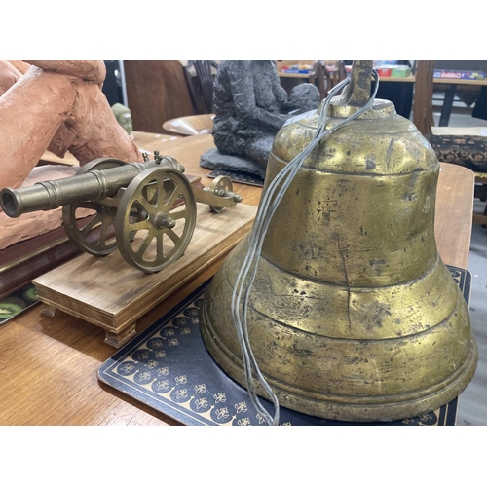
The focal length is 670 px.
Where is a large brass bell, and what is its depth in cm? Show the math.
Location: (351, 275)
Edge pixels: (348, 418), (354, 64)
Size in the image = sqrt((354 - 348)**2 + (418 - 64)**2) = 354 px
Actual size ~ 33.1 cm
Distance = focal length * actual size / size in the image = 670 * 33.1 / 354 = 62.6 cm
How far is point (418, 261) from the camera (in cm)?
64.5
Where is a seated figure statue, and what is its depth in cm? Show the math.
Location: (251, 114)
Edge pixels: (221, 168), (275, 65)
Size in the image = sqrt((275 - 221)**2 + (168 - 65)**2) = 116 px
Actual size ~ 23.2 cm
Distance = focal length * actual size / size in the image = 670 * 23.2 / 116 = 134.0 cm
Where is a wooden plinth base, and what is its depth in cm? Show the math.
Location: (131, 285)
Edge pixels: (46, 313), (252, 221)
Size in the image = sqrt((252 - 46)**2 + (313 - 221)**2) = 226 px
Actual size ~ 26.0 cm
Distance = focal length * actual size / size in the image = 670 * 26.0 / 226 = 77.1 cm
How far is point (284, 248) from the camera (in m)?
0.65
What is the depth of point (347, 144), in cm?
60.4
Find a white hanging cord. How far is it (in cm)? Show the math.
Location: (257, 247)
Edge pixels: (257, 411), (342, 81)
Size in the image = sqrt((342 - 257)**2 + (411 - 81)**2) = 341 px
Actual size ~ 30.5 cm
Distance = focal length * actual size / size in the image = 670 * 30.5 / 341 = 59.9 cm
